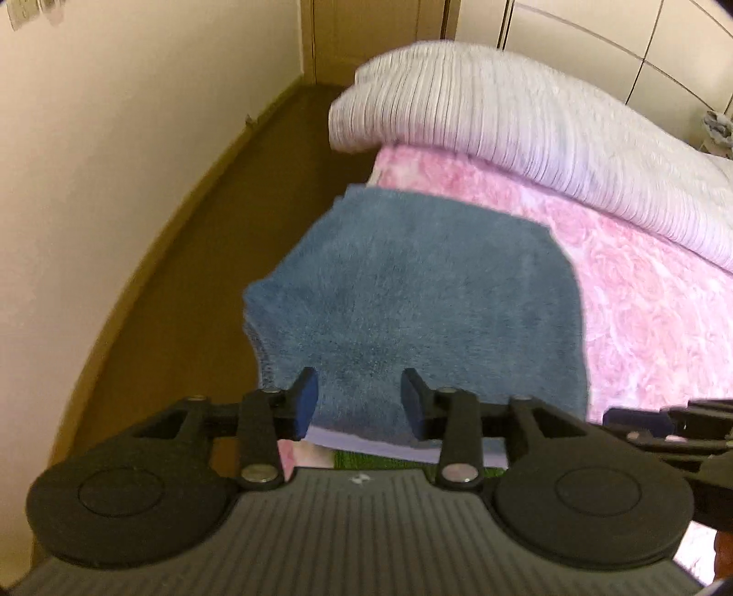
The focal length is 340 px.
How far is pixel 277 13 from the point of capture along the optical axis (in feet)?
4.267

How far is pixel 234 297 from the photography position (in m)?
1.159

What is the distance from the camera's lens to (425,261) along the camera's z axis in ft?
0.893

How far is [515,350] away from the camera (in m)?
0.238

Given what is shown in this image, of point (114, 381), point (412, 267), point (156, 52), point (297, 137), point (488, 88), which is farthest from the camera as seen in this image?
point (297, 137)

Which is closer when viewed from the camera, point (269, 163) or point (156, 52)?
point (156, 52)

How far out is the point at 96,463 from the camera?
0.173 ft

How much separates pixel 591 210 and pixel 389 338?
668mm

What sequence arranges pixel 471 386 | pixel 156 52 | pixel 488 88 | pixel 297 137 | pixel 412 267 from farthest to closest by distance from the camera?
pixel 297 137 > pixel 156 52 > pixel 488 88 > pixel 412 267 > pixel 471 386

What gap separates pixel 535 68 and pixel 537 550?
1068 mm

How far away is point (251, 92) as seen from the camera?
143.9cm

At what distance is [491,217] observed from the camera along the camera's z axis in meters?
0.327

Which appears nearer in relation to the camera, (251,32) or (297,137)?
(251,32)

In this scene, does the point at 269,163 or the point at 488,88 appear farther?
the point at 269,163

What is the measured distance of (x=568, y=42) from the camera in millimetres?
1367

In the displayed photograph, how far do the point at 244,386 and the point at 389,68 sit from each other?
38.95 inches

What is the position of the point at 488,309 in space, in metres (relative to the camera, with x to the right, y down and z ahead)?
(0.091, 0.005, 0.253)

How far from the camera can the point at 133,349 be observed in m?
1.012

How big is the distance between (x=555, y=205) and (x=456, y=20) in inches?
66.06

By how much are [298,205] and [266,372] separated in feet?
4.267

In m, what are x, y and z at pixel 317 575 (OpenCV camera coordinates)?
(-0.008, 0.040, 0.039)

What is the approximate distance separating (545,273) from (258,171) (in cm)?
152.2

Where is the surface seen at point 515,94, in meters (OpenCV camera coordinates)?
(0.326, -0.465, 0.616)
